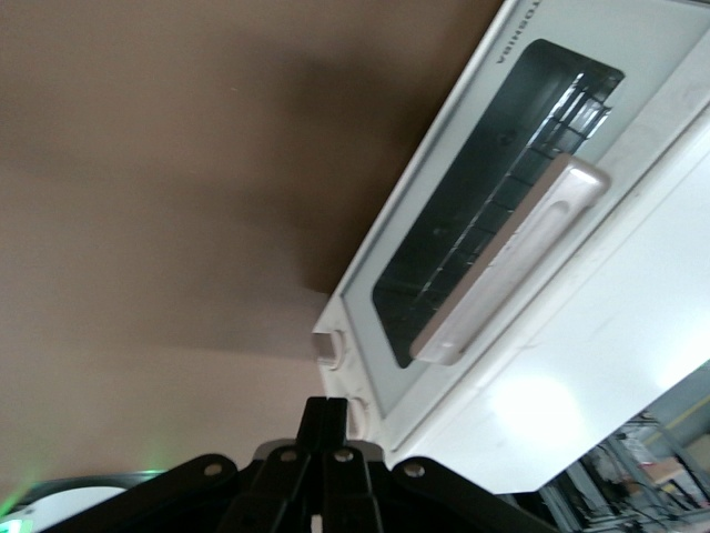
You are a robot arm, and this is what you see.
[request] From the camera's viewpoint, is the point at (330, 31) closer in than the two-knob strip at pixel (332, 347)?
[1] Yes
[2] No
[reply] [1] Yes
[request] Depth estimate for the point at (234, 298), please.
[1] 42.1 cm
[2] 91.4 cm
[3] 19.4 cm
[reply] [1] 42.1 cm
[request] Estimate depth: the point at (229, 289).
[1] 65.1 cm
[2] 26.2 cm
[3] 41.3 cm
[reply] [3] 41.3 cm
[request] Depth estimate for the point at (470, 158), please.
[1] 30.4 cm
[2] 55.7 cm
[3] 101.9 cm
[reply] [1] 30.4 cm
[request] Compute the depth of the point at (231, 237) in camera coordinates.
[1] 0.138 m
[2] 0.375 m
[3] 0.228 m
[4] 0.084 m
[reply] [2] 0.375 m
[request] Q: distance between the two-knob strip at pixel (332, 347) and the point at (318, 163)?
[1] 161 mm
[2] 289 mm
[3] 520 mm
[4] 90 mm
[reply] [1] 161 mm
